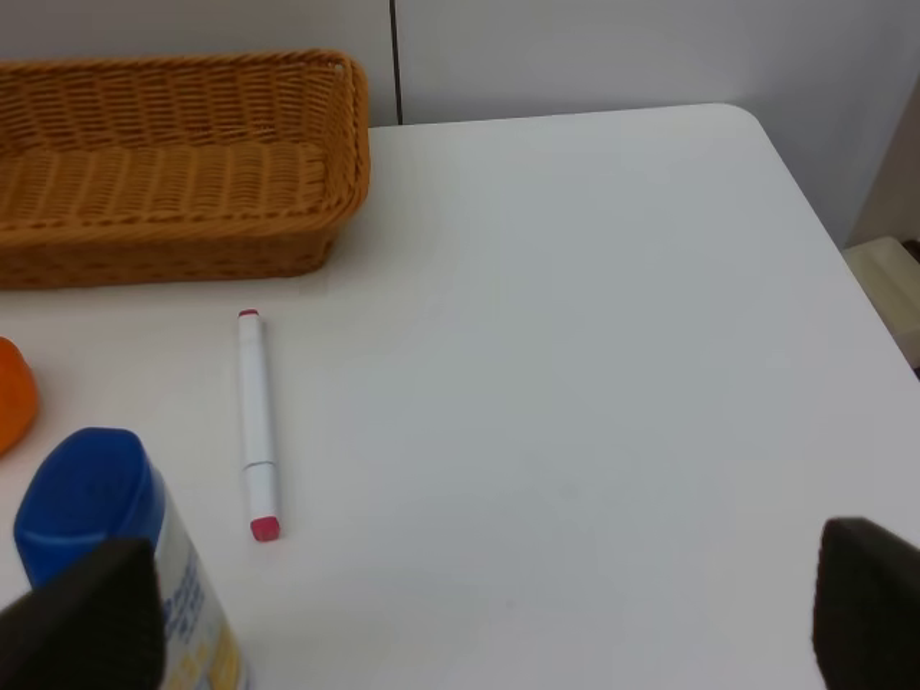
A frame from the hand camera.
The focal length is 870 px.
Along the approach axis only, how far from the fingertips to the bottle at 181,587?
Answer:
12.4 centimetres
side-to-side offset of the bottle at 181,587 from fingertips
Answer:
left 8.5 centimetres
